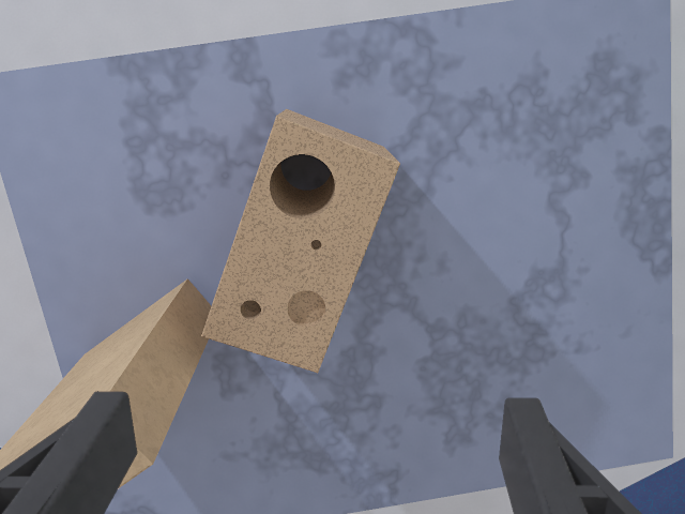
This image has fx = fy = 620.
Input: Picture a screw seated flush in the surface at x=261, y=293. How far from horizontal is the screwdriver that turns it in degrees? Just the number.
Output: 90
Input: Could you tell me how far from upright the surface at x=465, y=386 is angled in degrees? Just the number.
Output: 90
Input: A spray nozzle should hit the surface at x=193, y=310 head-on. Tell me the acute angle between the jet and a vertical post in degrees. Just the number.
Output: 90
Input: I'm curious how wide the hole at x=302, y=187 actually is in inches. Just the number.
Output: 1
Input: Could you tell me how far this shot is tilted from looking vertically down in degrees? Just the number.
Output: 15
